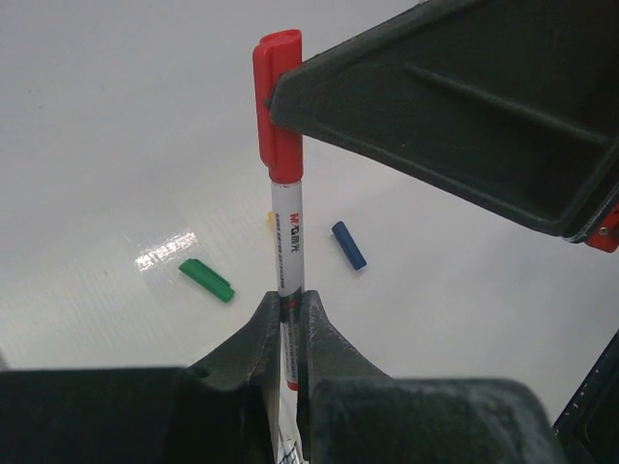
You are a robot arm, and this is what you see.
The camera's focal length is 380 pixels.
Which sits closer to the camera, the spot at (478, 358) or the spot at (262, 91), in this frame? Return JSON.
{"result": "spot at (262, 91)"}

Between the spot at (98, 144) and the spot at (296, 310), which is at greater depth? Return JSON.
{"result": "spot at (98, 144)"}

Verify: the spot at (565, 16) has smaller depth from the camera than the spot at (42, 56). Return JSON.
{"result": true}

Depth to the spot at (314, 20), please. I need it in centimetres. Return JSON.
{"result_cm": 41.9}

